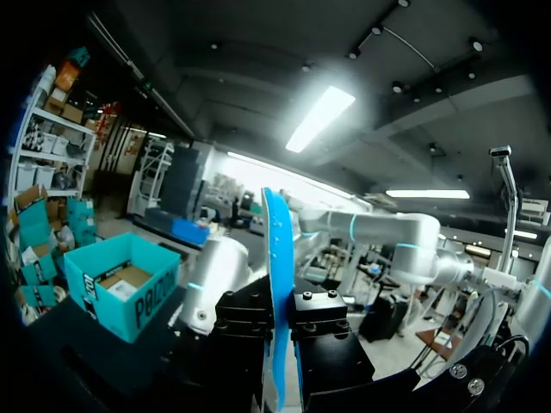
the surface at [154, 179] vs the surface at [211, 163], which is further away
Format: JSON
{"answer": "surface at [211, 163]"}

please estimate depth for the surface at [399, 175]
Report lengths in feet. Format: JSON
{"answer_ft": 11.4}

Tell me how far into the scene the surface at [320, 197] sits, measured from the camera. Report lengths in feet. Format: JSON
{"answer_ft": 15.8}

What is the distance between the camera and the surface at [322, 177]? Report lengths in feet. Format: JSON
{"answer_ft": 15.3}

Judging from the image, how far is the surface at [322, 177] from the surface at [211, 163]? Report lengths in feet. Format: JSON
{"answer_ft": 9.9}

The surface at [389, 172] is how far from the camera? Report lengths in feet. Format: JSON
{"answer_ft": 11.6}

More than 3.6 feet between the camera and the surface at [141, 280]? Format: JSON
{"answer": false}

